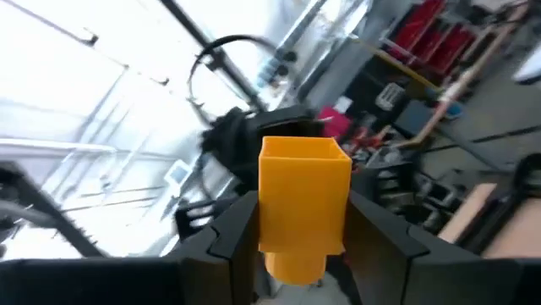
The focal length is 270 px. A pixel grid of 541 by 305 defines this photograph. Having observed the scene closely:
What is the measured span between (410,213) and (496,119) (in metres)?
3.510

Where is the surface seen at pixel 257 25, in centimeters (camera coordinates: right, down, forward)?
(-18.4, -163.8, 347.7)

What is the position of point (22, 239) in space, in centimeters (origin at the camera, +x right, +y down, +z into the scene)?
(-211.7, 72.1, 229.2)

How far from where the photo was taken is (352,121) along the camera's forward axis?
226.9cm

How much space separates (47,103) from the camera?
6.661ft

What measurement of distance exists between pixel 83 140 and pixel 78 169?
15.45 inches

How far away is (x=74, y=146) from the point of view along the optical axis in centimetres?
245.9

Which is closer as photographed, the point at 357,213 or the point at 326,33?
the point at 357,213

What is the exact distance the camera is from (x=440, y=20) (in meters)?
4.001

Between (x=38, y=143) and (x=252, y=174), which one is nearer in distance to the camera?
(x=252, y=174)

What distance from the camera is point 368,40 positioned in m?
4.740

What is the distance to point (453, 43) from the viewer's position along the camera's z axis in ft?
12.646

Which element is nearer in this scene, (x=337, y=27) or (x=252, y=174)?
(x=252, y=174)

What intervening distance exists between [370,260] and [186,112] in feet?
12.227

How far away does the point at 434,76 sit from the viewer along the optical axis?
3962mm

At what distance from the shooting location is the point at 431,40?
4049 mm

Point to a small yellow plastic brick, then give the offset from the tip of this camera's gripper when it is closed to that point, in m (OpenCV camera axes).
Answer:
(302,206), offset (0.000, 0.000, -0.012)

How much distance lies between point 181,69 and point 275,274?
3219 millimetres
